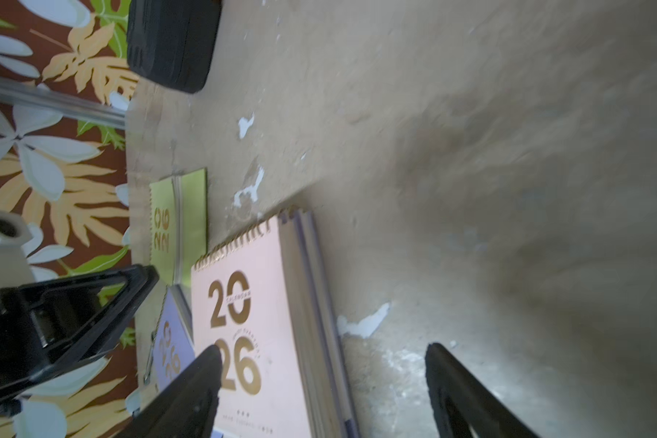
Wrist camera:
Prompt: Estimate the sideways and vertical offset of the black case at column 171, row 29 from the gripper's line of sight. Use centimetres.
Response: Left 17.2 cm, then up 14.2 cm

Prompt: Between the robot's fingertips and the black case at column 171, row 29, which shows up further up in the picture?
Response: The black case at column 171, row 29

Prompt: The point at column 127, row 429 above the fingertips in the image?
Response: No

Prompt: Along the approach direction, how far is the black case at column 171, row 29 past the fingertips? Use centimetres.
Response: Around 27.1 cm

